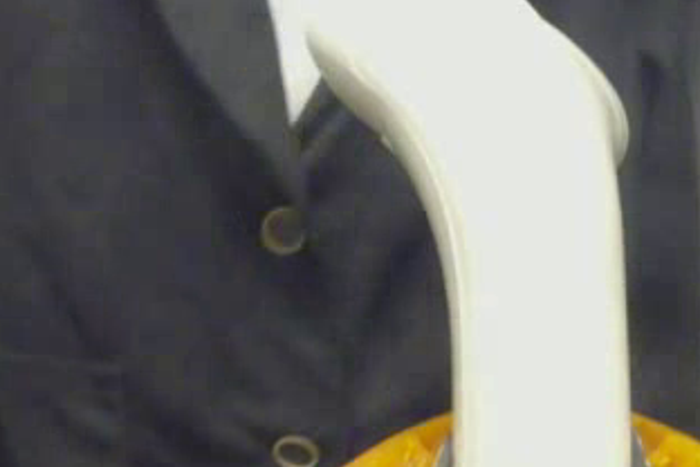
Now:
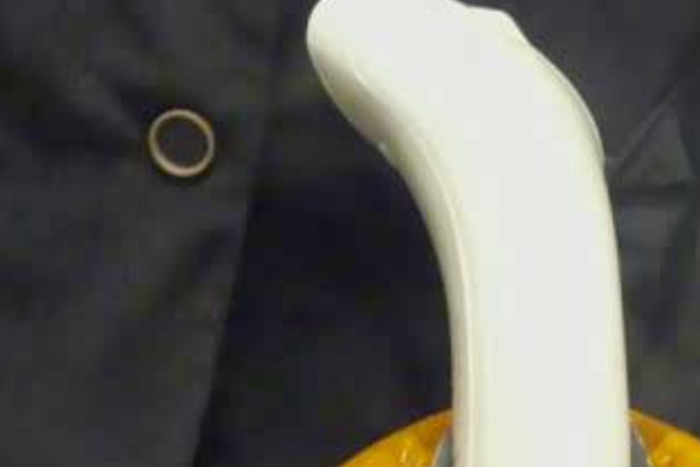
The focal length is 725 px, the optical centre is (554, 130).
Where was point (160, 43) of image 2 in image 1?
[269, 399]
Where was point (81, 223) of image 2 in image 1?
out of view
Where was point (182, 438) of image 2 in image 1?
out of view
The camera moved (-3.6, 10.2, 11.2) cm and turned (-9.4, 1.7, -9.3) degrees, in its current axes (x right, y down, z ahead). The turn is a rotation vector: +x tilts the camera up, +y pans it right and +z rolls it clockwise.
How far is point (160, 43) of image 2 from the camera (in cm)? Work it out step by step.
Match in image 1: (269, 399)
Lens distortion: too large to triangulate
Depth by eye ~ 20.0 cm
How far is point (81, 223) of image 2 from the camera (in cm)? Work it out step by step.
Match in image 1: out of view, so can't triangulate
Depth by eye ~ 19.8 cm
